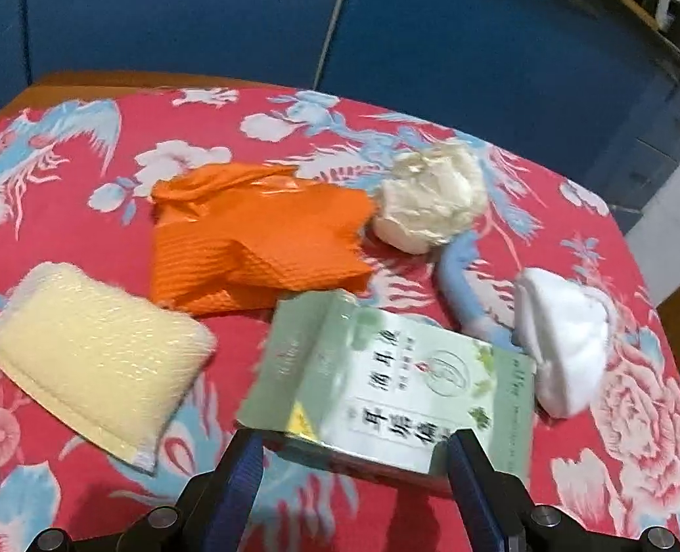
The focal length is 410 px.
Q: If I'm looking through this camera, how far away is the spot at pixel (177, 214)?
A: 17 cm
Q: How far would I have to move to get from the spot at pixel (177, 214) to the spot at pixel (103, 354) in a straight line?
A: 8 cm
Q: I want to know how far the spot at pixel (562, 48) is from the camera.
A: 55 cm
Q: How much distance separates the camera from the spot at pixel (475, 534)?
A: 8 cm
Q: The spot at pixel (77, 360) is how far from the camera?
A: 11 cm
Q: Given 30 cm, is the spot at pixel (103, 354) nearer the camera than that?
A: yes
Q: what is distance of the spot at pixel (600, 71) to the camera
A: 60 cm
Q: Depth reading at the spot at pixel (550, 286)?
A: 15 cm
